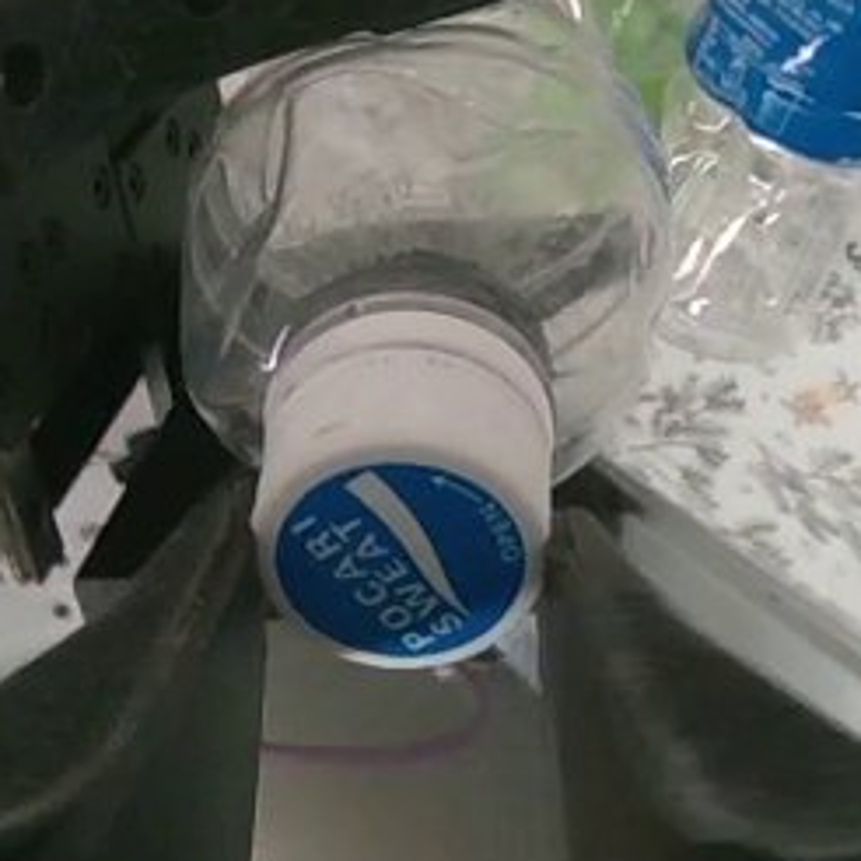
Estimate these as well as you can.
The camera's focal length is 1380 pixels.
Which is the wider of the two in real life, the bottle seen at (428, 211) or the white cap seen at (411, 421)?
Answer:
bottle
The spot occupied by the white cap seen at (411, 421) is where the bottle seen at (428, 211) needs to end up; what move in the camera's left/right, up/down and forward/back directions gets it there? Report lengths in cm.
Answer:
left by 0.2, down by 2.4, back by 3.8
